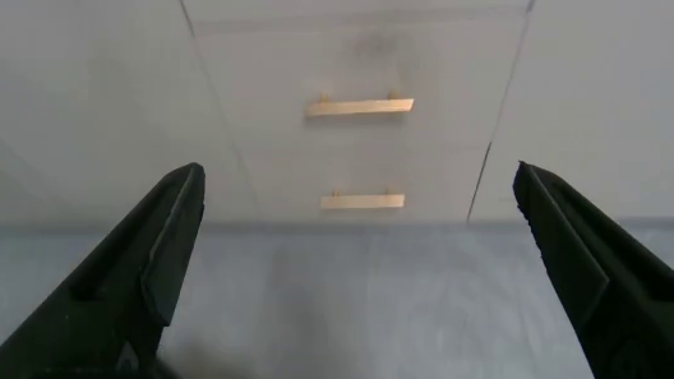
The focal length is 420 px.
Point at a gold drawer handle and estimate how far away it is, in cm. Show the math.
Pixel: (393, 105)
Edges: (307, 106), (412, 101)
Size in the image = √((412 - 307)² + (106 - 101)²) = 105 px
Real size ≈ 15.1 cm
Depth = focal length · real size / size in the image = 420 · 15.1 / 105 = 60.4 cm
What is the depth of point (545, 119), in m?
0.638
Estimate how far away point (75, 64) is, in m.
0.575
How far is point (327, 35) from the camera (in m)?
0.524
